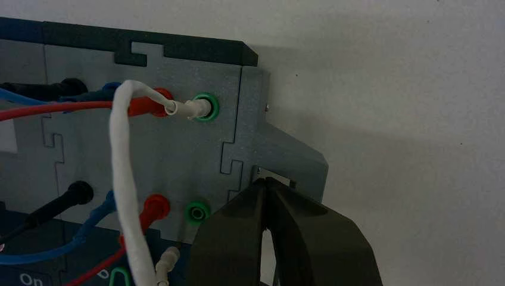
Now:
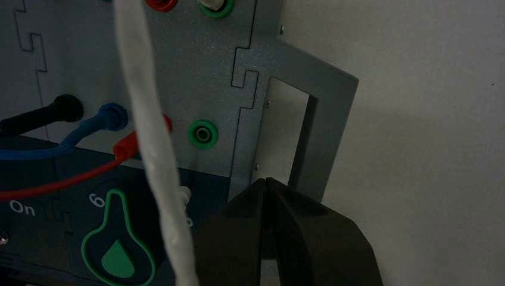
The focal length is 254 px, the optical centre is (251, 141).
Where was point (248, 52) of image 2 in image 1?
[233, 145]
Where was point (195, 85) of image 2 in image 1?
[188, 172]
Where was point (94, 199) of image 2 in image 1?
[100, 272]
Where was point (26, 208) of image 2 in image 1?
[35, 280]
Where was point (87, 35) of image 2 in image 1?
[98, 134]
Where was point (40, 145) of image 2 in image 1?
[53, 222]
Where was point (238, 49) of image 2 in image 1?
[225, 143]
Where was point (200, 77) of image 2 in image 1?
[192, 166]
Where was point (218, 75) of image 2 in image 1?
[207, 164]
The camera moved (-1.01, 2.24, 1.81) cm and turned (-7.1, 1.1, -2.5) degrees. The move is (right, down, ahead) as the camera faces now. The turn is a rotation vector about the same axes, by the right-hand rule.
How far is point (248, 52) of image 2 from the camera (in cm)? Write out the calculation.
In image 1: (233, 145)
Lens distortion: small
With the camera's turn undone = (233, 145) rotated by (7.1, -1.1, 2.5) degrees = (228, 113)
Disparity in y = 113 − 52 = 61 px
Pixels from centre = 113 − 141 = -28 px
Depth = (focal length × move down − pixels from centre × move ahead) / disparity = (254 × 2.24 − (-28) × 1.81) / 61 = (568.96 − (-50.68)) / 61 = 619.64 / 61 = 10.2 cm
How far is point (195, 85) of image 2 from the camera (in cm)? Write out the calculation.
In image 1: (188, 172)
Lens distortion: small
With the camera's turn undone = (188, 172) rotated by (7.1, -1.1, 2.5) degrees = (183, 138)
Disparity in y = 138 − 85 = 53 px
Pixels from centre = 138 − 141 = -3 px
Depth = (focal length × move down − pixels from centre × move ahead) / disparity = (254 × 2.24 − (-3) × 1.81) / 53 = (568.96 − (-5.43)) / 53 = 574.39 / 53 = 10.8 cm
